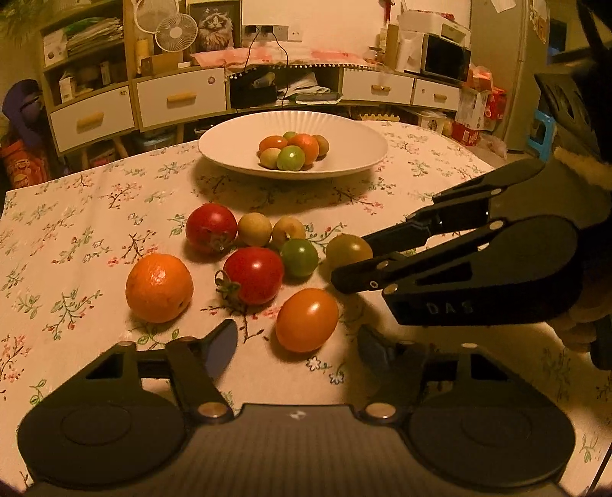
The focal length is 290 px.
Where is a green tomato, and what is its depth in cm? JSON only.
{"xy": [299, 257], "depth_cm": 18.4}
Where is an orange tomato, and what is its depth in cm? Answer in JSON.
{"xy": [307, 319], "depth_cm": 14.4}
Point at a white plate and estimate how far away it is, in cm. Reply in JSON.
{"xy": [230, 145], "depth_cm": 30.8}
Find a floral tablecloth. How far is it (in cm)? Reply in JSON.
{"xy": [77, 229], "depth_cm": 22.6}
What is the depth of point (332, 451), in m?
0.05
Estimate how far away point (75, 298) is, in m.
0.17
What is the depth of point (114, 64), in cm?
78.8
